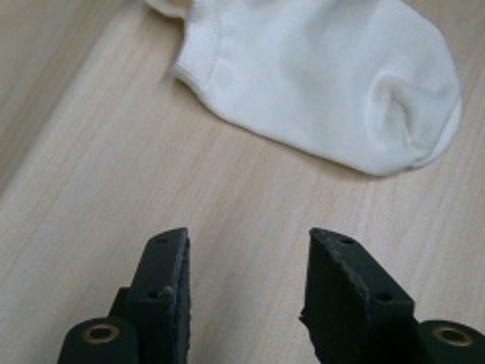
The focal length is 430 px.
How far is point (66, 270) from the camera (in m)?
0.145
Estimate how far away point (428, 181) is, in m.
0.175
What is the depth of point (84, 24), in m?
0.173
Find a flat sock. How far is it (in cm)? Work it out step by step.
Location: (327, 78)
Endpoints: (189, 87), (460, 87)
Size in the image = 460 − 189 = 271 px
True size ≈ 11.4 cm
Depth = focal length × true size ÷ size in the image = 430 × 11.4 ÷ 271 = 18.1 cm
